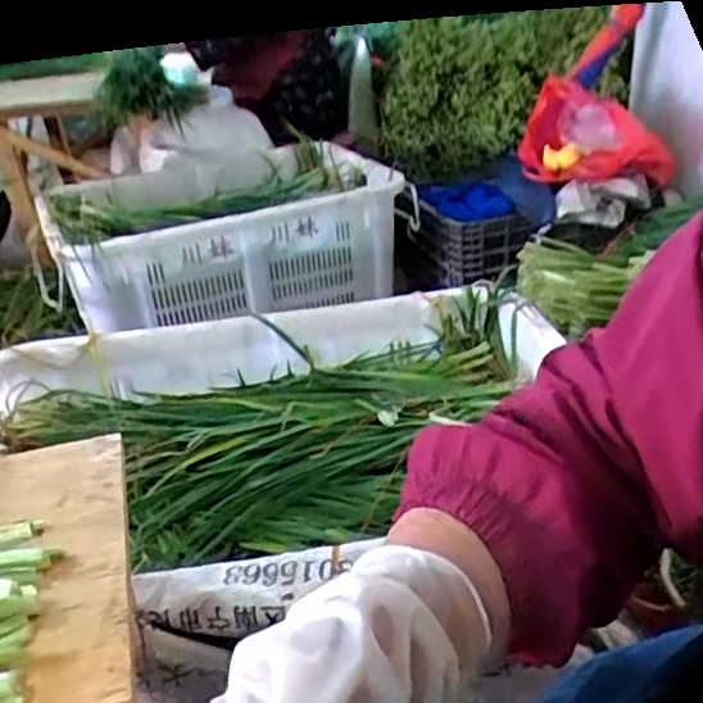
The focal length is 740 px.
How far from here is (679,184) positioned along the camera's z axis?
1418 mm

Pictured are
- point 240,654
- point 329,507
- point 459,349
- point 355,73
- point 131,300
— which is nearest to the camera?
point 240,654

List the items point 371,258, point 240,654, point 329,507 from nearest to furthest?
point 240,654 → point 329,507 → point 371,258

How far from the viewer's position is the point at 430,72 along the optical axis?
4.979 ft

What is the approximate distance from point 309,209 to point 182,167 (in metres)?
0.330

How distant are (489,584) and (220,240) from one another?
1.014 metres

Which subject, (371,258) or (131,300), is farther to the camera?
(371,258)

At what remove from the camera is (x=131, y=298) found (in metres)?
1.228

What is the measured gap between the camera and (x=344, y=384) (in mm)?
922

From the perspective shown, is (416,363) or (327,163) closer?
(416,363)

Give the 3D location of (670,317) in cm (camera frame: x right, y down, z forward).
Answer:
(11.5, -1.2, 26.7)

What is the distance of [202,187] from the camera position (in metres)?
1.554

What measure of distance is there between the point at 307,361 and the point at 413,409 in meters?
0.176

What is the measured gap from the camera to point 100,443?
0.442 m

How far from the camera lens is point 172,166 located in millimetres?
1458

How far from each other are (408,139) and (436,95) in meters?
0.105

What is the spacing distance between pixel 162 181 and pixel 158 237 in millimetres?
354

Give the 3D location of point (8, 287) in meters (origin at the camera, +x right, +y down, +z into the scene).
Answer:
(-0.680, -0.126, 1.469)

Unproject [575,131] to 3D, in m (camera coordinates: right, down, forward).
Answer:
(0.422, -0.414, 1.396)

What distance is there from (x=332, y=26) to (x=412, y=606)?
160.3 cm

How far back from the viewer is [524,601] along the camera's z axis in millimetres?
275

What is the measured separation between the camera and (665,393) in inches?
10.40

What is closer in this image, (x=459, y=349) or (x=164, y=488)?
(x=164, y=488)
